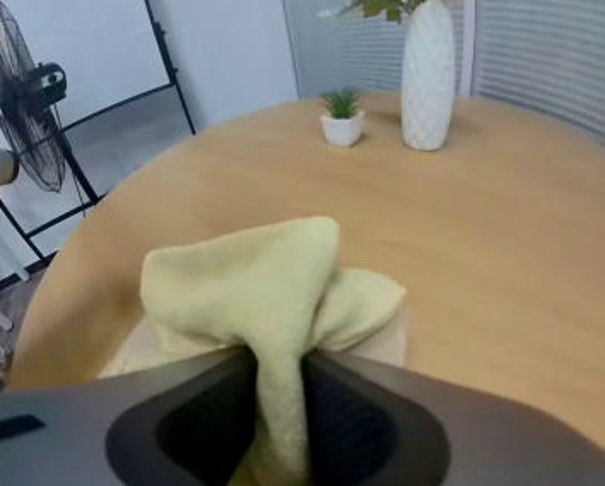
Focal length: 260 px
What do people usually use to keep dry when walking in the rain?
An umbrella or raincoat
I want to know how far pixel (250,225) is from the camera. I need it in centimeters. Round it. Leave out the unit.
27
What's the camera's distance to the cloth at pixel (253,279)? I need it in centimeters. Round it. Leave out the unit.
11
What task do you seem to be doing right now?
Handling a cloth, perhaps wiping the table
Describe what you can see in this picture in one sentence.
A gripper pinches a pale yellow cloth over a wooden table with a small potted plant and a white vase on it, with a black fan and a whiteboard stand in the background.
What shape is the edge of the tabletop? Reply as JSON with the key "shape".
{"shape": "curved"}
